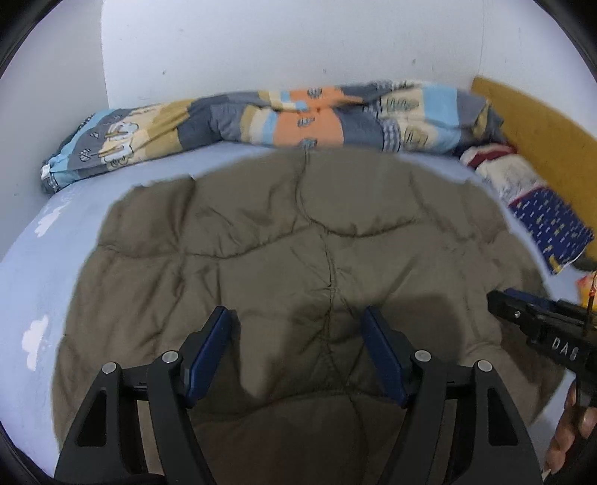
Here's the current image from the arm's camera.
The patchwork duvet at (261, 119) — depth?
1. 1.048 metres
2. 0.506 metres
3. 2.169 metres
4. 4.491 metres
2. 0.506 metres
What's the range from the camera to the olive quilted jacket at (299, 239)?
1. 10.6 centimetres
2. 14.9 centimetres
2. 14.9 centimetres
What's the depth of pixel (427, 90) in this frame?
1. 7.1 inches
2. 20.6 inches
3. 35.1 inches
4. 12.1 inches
2. 20.6 inches
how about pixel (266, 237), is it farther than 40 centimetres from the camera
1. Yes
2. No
2. No
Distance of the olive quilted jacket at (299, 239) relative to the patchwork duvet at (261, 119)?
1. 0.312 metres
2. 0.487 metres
2. 0.487 metres
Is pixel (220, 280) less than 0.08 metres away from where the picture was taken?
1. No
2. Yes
1. No
